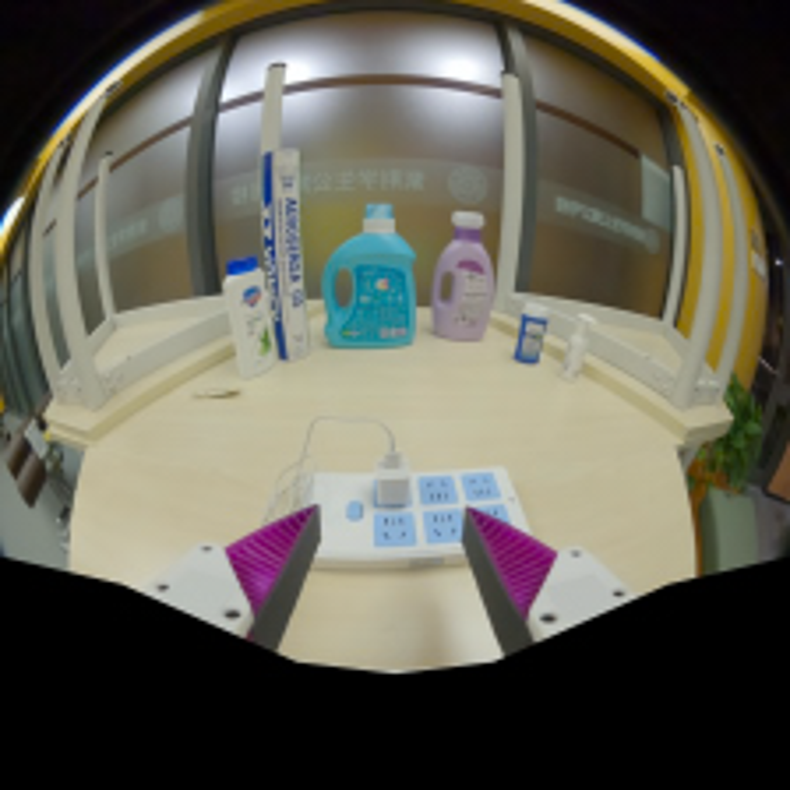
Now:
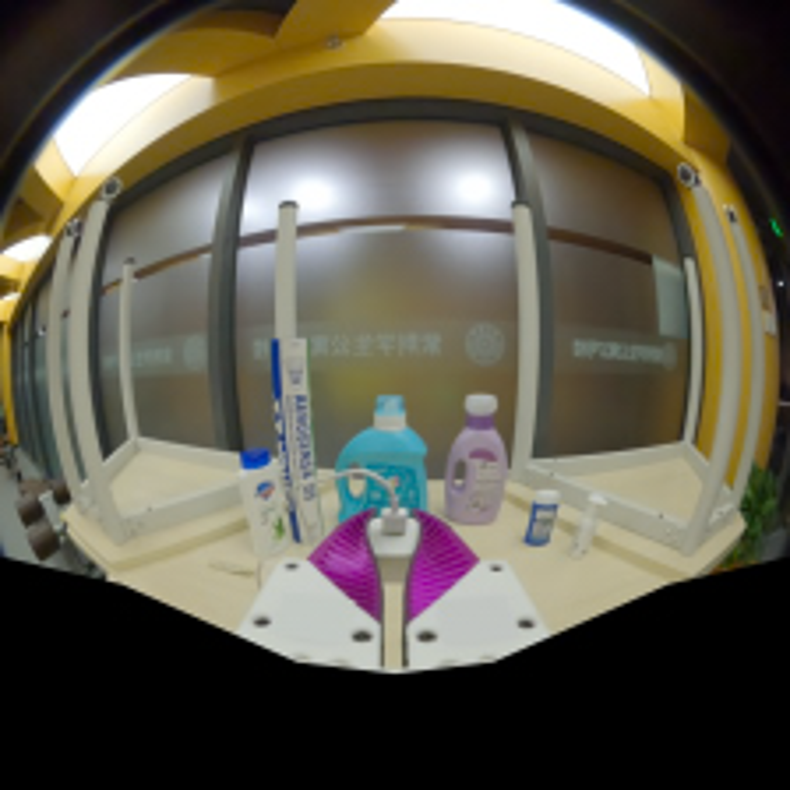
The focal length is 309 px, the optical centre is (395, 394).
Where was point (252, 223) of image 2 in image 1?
[233, 91]
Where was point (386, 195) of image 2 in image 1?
[372, 60]
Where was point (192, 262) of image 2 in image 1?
[170, 137]
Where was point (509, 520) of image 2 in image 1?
[495, 342]
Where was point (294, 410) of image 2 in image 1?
[284, 213]
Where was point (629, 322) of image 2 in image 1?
[613, 196]
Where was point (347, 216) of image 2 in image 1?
[331, 75]
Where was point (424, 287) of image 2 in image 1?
[410, 131]
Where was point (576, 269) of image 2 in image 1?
[562, 139]
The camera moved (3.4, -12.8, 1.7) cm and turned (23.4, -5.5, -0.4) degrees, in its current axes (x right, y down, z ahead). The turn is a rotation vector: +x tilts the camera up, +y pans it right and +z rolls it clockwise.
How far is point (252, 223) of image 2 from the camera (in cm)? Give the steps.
Match in image 1: (233, 91)
Lens distortion: too large to triangulate
Depth by eye ≈ 83.4 cm
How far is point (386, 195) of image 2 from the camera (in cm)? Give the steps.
Match in image 1: (372, 60)
Lens distortion: too large to triangulate
Depth by eye ≈ 79.9 cm
